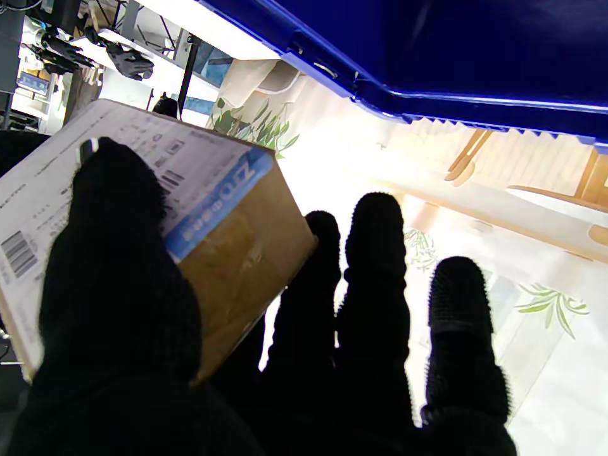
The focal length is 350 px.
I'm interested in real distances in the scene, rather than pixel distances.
How far is the spot at column 446, row 51 located from the spot at column 603, row 323?
Answer:
~0.424 m
Which is nearer to us in this shot, the spot at column 446, row 51 or the spot at column 335, row 95?
Answer:
Looks like the spot at column 446, row 51.
What depth would a depth sensor at the camera report for the spot at column 586, row 263?
Answer:
The camera is 0.479 m from the spot at column 586, row 263.
quick q: the spot at column 489, row 105 under 0.091 m from the cam? Write 1 for yes and 0 for no.
Answer:
0
closest to cam between the spot at column 259, row 28 and the spot at column 603, row 323?
Answer:
Looks like the spot at column 259, row 28.
